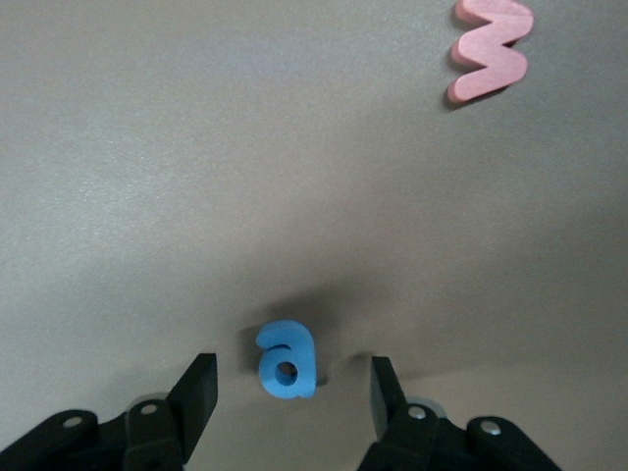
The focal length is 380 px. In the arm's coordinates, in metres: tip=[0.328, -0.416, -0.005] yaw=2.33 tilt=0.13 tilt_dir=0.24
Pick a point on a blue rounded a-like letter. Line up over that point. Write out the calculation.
Blue rounded a-like letter: at (288, 358)
Going straight down, the gripper lands at: (293, 383)
Error right in the picture ≈ 0.000 m
Error up in the picture ≈ 0.014 m
Picture right, in the arm's axes = (cos(yaw), sin(yaw)) = (cos(2.33), sin(2.33)) = (-0.688, 0.725)
Picture up, in the arm's axes = (-sin(yaw), cos(yaw)) = (-0.725, -0.688)
Move = error right × picture right + error up × picture up = 0.000 × (-0.688, 0.725) + 0.014 × (-0.725, -0.688) = (-0.010, -0.010) m
New position = tip + move = (0.328, -0.416) + (-0.010, -0.010) = (0.318, -0.426) m
Length of the move = √((-0.010)² + (-0.010)²) = 0.014 m
Lined up already (within 0.02 m)? 0.014 < 0.02, so yes
